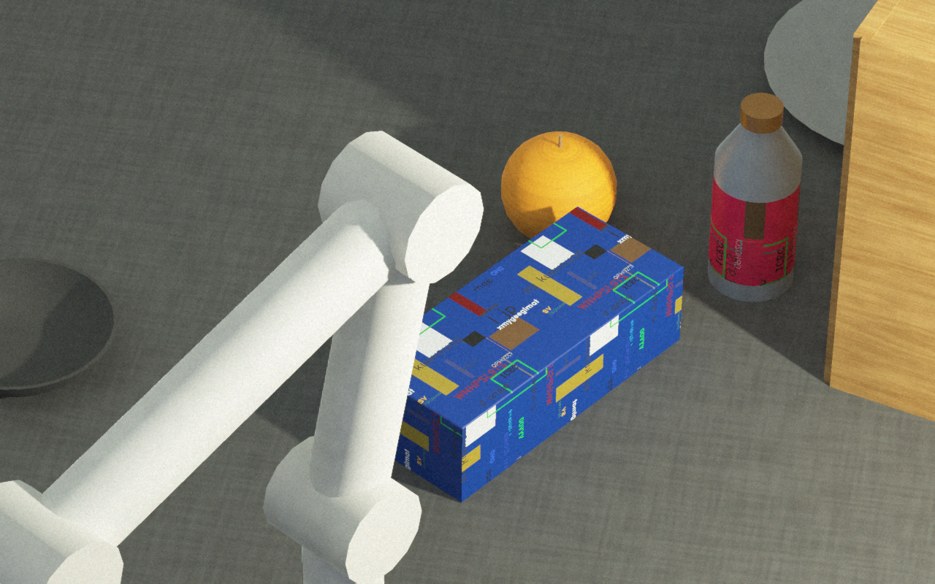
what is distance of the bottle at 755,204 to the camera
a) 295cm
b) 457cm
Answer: a) 295cm
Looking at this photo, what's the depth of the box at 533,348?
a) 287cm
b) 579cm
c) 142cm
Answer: a) 287cm
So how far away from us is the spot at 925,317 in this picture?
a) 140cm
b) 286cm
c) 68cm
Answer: b) 286cm
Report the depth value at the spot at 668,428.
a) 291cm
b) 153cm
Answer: a) 291cm
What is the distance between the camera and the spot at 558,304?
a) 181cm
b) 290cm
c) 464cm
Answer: b) 290cm
